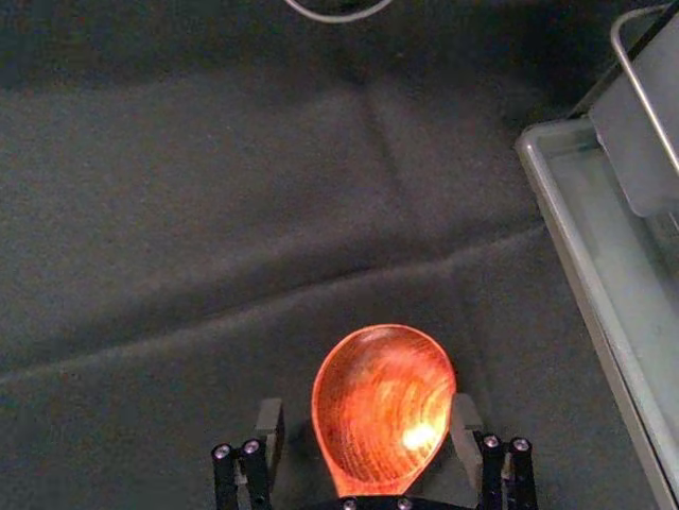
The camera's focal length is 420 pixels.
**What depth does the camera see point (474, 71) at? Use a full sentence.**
Looking through the camera, point (474, 71) is about 10.3 in away.

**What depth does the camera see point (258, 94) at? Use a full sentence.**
Looking through the camera, point (258, 94) is about 10.0 in away.

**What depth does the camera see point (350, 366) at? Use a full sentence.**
Looking through the camera, point (350, 366) is about 7.4 in away.

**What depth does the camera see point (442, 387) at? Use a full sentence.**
Looking through the camera, point (442, 387) is about 7.2 in away.

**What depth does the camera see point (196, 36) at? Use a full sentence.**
Looking through the camera, point (196, 36) is about 10.4 in away.

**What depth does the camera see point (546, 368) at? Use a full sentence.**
Looking through the camera, point (546, 368) is about 8.1 in away.

